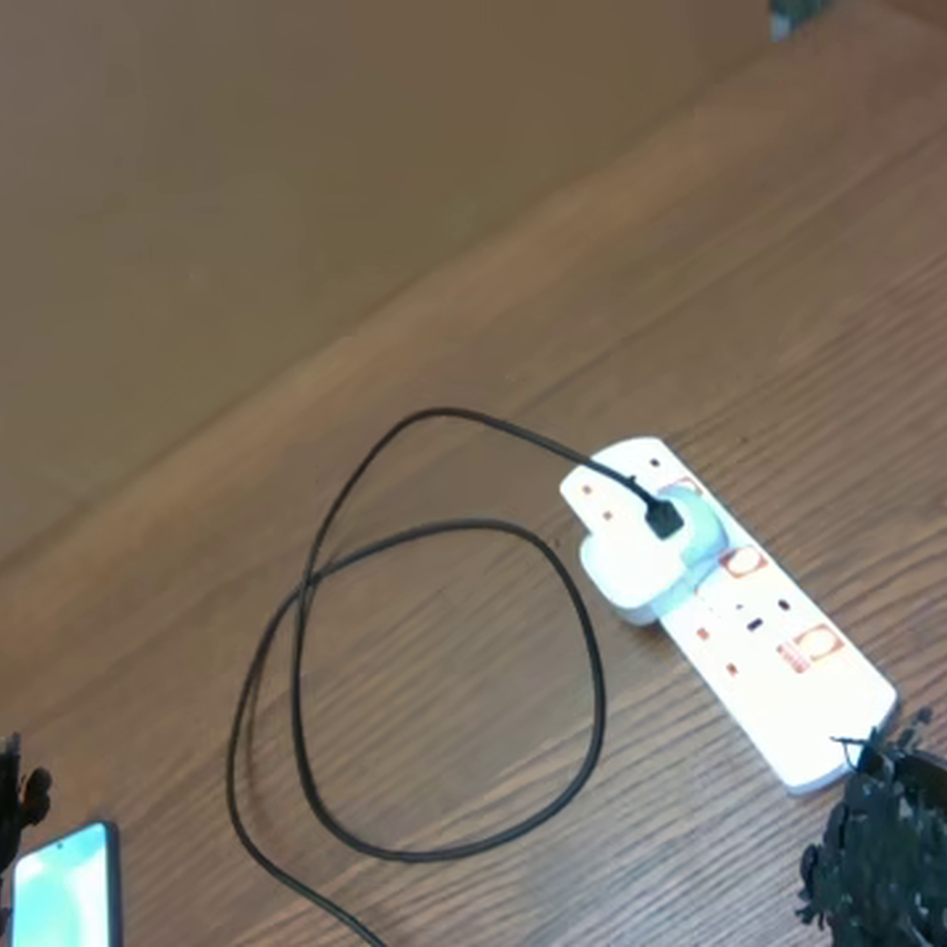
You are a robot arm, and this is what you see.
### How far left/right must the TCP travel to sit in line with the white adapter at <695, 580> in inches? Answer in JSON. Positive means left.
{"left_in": -5}

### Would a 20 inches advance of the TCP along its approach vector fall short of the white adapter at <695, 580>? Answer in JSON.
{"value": false}

